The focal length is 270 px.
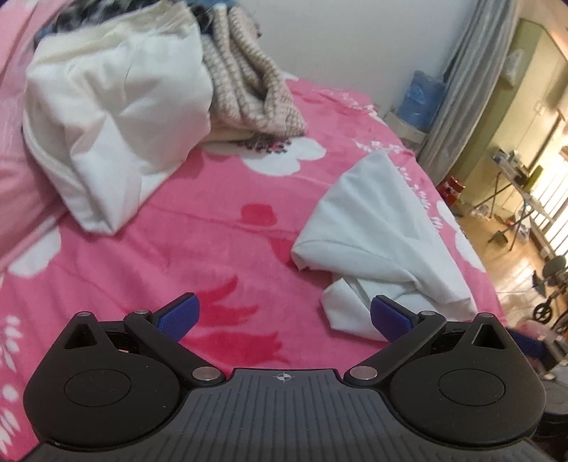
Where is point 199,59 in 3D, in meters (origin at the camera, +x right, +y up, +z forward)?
(-0.103, 0.201, 0.248)

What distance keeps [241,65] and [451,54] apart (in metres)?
1.670

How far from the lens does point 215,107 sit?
31.3 centimetres

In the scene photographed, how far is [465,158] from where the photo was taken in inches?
57.43

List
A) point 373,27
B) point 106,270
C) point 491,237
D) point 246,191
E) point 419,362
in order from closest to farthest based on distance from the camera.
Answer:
point 419,362
point 106,270
point 246,191
point 373,27
point 491,237

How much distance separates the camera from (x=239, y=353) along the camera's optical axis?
19.3 cm

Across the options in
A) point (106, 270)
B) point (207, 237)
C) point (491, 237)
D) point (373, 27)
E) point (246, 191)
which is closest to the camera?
point (106, 270)

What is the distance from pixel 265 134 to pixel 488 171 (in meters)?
1.770

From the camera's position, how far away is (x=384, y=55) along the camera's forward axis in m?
1.296

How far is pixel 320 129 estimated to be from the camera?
0.544 meters

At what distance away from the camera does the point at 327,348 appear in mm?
216

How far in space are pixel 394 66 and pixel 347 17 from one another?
0.440 meters

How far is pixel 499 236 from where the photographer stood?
4.803ft

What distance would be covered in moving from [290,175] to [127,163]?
0.231m

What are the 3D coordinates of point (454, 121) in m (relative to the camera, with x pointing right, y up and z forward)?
(1.016, 0.665, 1.251)

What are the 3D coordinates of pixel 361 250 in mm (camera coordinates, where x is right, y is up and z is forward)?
(69, -17, 236)

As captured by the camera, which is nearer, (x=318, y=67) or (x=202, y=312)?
(x=202, y=312)

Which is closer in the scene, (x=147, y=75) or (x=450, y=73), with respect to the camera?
(x=147, y=75)

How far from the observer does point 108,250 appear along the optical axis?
21.1cm

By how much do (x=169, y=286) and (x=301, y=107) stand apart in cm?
56.6

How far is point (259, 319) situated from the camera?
0.220 m

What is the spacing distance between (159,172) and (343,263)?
236 millimetres

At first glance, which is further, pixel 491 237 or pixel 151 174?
pixel 491 237
